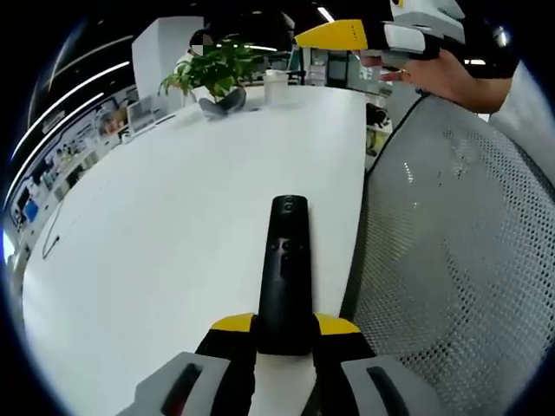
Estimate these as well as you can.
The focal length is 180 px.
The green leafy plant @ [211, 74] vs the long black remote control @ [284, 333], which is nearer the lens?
The long black remote control
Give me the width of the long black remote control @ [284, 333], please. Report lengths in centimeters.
Approximately 3.5 centimeters
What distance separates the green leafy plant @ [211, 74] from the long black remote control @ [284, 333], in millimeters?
Approximately 716 millimeters
